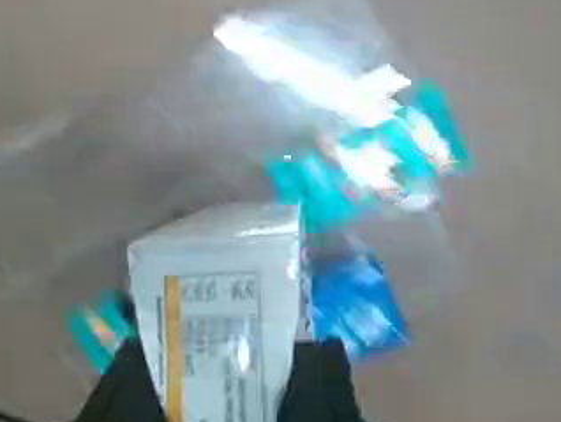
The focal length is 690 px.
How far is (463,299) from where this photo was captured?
576 millimetres

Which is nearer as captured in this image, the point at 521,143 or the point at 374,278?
the point at 374,278

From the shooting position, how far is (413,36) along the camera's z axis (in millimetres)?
545

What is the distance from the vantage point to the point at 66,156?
1.820 feet

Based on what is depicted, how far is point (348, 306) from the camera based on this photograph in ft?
1.602

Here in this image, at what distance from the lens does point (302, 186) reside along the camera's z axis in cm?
43.7

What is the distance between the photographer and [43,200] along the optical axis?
1.836 ft

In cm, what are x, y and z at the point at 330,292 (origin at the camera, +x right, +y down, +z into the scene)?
(3.5, 5.6, 48.8)

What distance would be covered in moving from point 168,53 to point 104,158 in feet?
0.326

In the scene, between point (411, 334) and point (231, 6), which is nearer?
point (231, 6)

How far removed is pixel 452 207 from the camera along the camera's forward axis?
1.852 ft

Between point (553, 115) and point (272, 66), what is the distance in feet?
0.901

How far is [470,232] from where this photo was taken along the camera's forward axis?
1.863ft

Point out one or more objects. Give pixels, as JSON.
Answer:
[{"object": "cookies", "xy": [219, 378]}]

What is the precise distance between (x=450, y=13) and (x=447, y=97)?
0.225 ft

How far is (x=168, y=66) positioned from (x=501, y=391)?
388 millimetres

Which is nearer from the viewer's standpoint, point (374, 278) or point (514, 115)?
point (374, 278)

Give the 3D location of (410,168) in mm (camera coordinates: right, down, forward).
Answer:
(82, -27, 433)
